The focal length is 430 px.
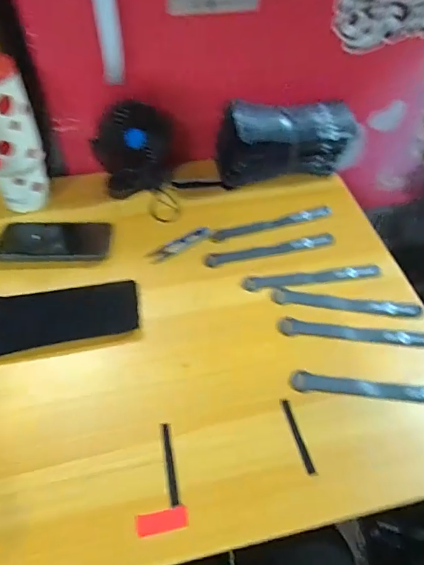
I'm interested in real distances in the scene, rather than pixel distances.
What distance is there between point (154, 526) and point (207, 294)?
287mm

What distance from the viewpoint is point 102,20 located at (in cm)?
55.2

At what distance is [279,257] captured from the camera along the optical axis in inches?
25.14

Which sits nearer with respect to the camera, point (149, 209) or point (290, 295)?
point (290, 295)

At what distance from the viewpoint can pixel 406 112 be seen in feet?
2.745

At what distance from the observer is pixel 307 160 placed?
28.73 inches

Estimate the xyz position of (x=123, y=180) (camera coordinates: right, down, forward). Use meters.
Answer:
(-0.142, -0.164, 0.686)

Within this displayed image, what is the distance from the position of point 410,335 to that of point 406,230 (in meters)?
0.914

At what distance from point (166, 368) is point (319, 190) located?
1.292ft

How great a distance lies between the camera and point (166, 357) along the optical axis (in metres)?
0.543

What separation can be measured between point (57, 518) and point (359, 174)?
851 millimetres

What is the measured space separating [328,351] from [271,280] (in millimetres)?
130

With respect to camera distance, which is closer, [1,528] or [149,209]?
[1,528]

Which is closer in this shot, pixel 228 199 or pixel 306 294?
pixel 306 294

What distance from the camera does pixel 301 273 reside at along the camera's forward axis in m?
0.616

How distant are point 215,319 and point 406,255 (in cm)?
106.1

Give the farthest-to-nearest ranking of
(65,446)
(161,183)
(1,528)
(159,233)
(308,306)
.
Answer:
(161,183), (159,233), (308,306), (65,446), (1,528)

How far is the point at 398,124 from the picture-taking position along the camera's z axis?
85.4 centimetres

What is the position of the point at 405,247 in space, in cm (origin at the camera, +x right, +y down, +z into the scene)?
(63.2, -11.3, 139.7)

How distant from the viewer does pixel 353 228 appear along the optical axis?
67.2 centimetres

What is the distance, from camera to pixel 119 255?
631 mm

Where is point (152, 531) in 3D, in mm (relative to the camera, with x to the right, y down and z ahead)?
(-58, 241, 415)

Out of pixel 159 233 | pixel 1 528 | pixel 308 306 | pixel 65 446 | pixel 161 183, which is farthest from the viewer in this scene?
pixel 161 183
